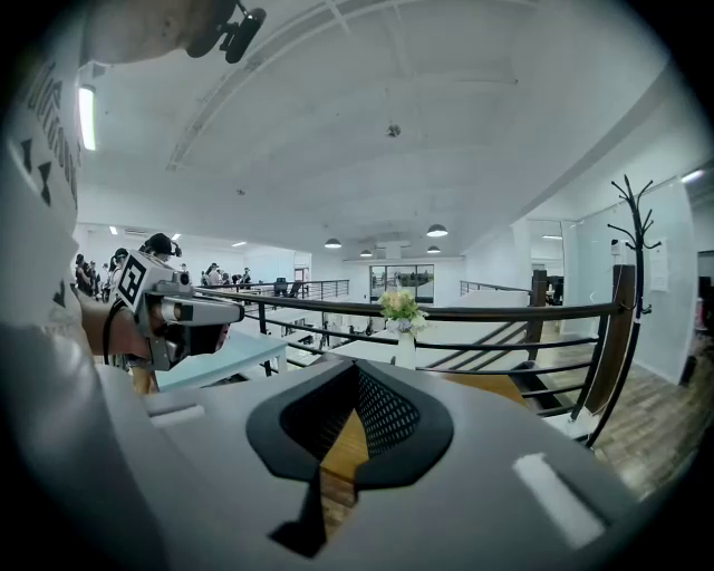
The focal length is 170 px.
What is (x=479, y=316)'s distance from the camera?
0.80 meters

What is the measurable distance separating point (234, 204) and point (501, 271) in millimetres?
6363

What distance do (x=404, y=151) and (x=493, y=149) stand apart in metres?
1.67

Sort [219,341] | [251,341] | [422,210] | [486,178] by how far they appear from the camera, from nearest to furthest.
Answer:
[219,341]
[251,341]
[486,178]
[422,210]

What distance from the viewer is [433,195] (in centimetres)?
406.2

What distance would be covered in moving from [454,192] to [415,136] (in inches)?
84.33

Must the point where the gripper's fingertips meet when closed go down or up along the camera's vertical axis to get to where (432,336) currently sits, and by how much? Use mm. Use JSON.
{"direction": "down", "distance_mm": 786}

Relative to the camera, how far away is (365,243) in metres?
7.28

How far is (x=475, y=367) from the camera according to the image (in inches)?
76.75

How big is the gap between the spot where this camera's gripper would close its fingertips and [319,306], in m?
1.14

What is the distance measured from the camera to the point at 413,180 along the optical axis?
356.2 centimetres

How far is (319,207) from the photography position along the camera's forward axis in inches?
192.04

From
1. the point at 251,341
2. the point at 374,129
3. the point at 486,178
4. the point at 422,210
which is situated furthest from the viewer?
the point at 422,210

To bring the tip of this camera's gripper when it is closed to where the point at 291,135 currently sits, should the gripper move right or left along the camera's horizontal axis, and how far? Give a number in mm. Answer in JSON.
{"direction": "left", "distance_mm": 1123}

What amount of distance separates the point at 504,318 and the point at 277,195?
5153mm

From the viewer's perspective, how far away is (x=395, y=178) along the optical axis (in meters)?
3.57

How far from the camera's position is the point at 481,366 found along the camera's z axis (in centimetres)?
191.9

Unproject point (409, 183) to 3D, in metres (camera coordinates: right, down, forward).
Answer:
(1.278, -2.339, 3.684)

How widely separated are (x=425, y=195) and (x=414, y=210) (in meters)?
0.80

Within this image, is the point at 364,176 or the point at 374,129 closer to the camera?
the point at 374,129

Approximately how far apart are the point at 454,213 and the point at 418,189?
1812 mm

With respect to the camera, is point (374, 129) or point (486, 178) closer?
point (374, 129)

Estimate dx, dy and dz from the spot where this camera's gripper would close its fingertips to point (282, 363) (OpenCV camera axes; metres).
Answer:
(-0.514, 0.533, 0.941)

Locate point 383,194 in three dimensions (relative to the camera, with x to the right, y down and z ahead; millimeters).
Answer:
(695, -2295, 4248)

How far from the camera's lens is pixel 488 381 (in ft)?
1.87

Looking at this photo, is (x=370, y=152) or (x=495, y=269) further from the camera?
(x=495, y=269)

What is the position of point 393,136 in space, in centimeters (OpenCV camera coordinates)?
(43.3, -173.2, 165.7)
